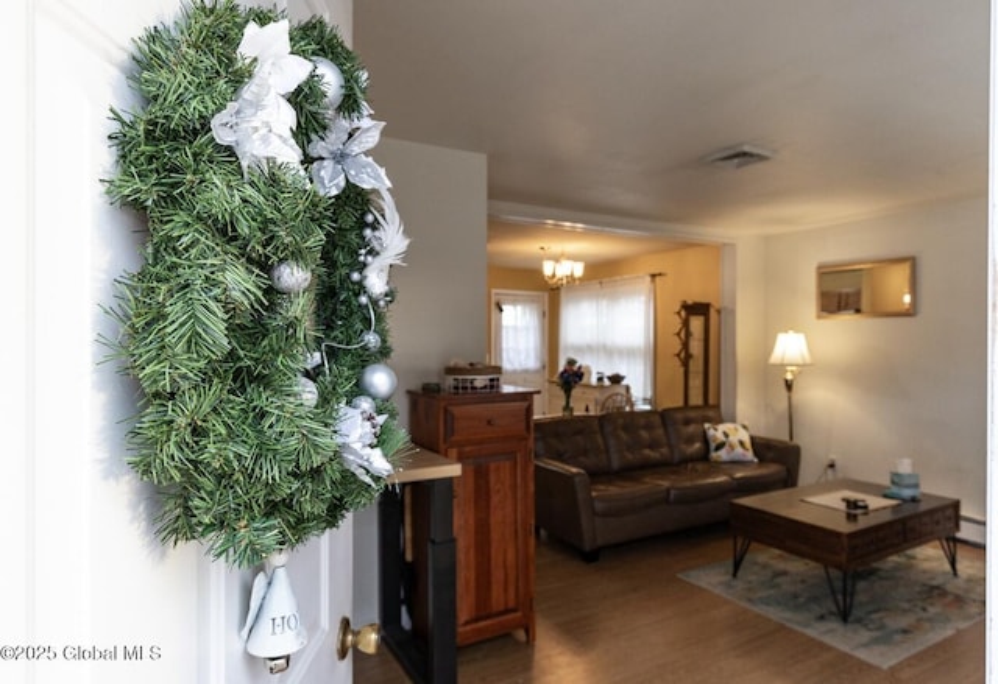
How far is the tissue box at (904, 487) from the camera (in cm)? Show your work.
Edges: (884, 492), (920, 492)
Actual size ≈ 23.2 cm
Apparent size = 920 - 884 = 36 px
Focal length ≈ 570 px
Depth = focal length × actual size / apparent size = 570 × 23.2 / 36 = 367.3 cm
